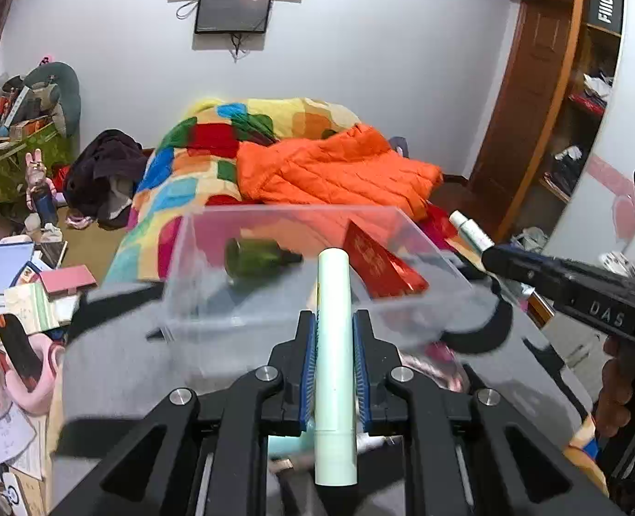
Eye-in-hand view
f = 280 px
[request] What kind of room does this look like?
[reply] A cluttered bedroom
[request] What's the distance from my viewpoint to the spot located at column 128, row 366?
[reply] About 19.8 centimetres
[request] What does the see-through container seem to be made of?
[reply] Clear plastic
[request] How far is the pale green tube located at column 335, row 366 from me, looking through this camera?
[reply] About 10.7 centimetres
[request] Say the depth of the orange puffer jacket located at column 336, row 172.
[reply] About 62.1 centimetres
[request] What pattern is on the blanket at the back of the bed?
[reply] Multicoloured patchwork squares
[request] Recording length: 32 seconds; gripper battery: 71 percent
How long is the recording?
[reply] 32 seconds
